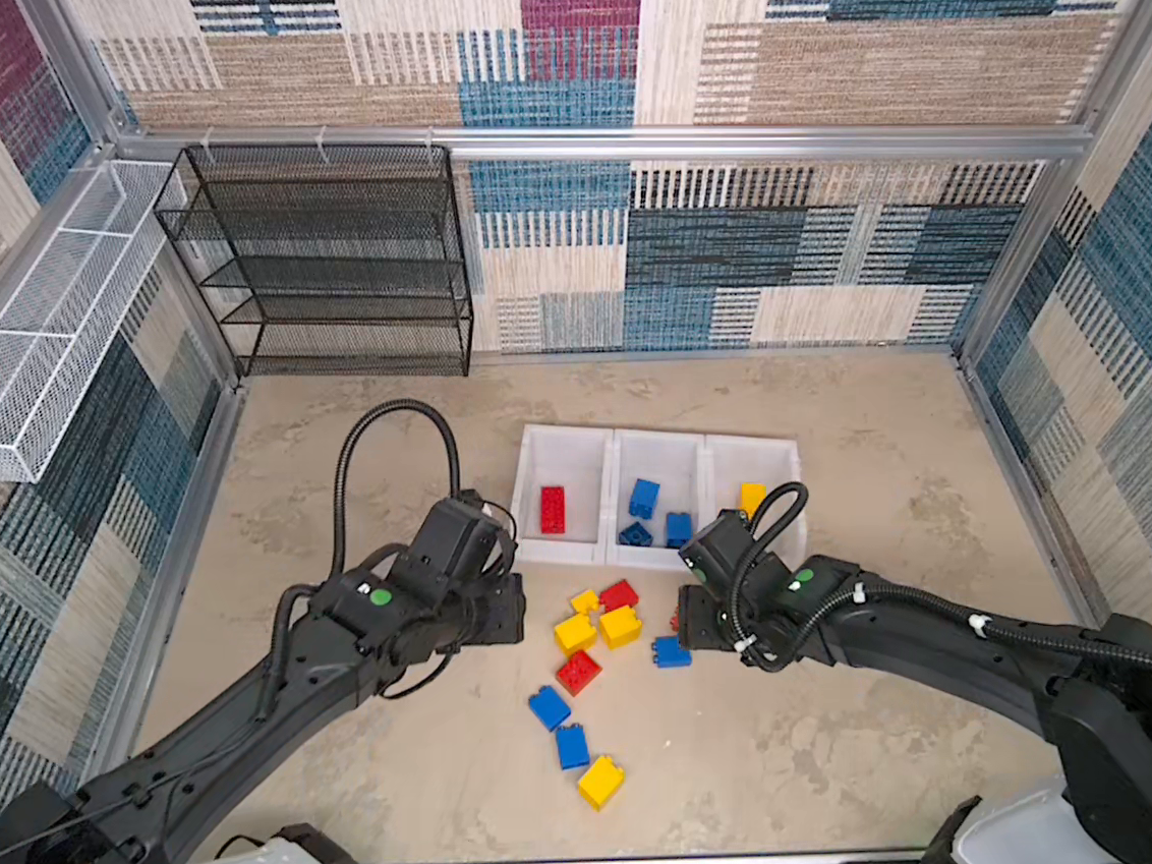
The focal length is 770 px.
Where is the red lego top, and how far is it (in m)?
(621, 595), 0.957 m
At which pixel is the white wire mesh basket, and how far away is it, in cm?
(7, 417), 71.2 cm
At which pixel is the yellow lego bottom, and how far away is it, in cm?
(602, 781), 81.0 cm
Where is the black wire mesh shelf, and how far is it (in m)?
(302, 261), 1.113 m
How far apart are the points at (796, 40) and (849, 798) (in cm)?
84.1
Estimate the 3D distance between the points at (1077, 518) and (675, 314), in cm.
62.0
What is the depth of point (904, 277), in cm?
116.4
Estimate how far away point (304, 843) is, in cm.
66.2
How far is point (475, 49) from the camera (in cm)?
88.3
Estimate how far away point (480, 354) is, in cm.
124.6
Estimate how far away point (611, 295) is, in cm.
118.9
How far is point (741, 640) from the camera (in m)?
0.657
